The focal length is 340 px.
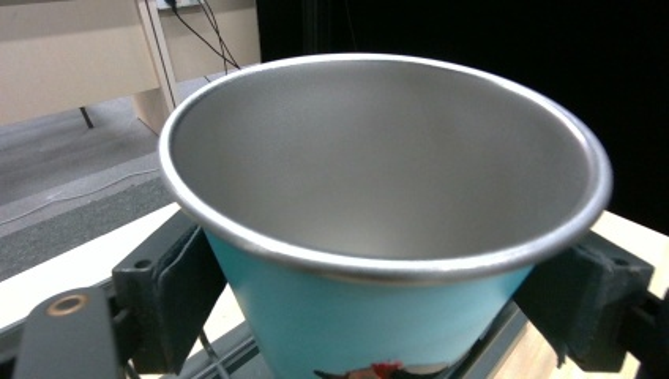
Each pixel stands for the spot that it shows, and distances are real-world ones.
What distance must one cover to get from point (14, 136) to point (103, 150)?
1.687ft

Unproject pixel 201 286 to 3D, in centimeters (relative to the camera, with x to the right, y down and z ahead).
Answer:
(-3.1, 2.3, 8.0)

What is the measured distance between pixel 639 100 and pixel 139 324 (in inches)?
35.69

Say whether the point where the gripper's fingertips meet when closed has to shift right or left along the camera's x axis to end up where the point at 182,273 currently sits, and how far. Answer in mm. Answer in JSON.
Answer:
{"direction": "left", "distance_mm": 42}

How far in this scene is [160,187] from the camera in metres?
1.401

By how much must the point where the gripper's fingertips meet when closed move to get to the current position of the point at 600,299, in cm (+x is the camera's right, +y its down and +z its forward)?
(4.2, 1.4, -4.8)

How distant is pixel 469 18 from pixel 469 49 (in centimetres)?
7.6

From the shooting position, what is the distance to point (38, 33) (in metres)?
1.038

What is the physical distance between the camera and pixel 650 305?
6.5 centimetres

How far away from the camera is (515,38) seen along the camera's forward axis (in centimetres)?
79.9

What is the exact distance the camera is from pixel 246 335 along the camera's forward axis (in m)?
0.159

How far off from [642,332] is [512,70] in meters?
0.916

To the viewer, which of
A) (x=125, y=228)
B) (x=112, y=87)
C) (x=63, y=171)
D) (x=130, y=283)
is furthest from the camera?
(x=63, y=171)

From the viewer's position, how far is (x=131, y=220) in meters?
1.250

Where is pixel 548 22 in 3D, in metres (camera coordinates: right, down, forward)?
(0.461, -0.361, 0.733)

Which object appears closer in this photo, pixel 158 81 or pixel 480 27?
pixel 480 27

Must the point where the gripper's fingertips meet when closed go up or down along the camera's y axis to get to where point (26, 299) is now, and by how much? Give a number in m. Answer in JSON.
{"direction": "down", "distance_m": 0.063}

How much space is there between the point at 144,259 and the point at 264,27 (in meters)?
1.383

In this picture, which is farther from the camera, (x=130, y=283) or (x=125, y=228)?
(x=125, y=228)

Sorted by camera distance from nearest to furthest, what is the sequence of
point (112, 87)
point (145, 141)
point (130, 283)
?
1. point (130, 283)
2. point (112, 87)
3. point (145, 141)

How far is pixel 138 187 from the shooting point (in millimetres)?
1402

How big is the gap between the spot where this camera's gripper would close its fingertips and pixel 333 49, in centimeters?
127.8

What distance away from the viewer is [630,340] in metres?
0.065

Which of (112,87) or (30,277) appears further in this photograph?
(112,87)

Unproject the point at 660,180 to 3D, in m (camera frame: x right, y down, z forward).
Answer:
(0.673, -0.019, 0.703)

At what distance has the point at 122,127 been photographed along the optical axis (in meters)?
1.780

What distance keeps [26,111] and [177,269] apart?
1447 mm
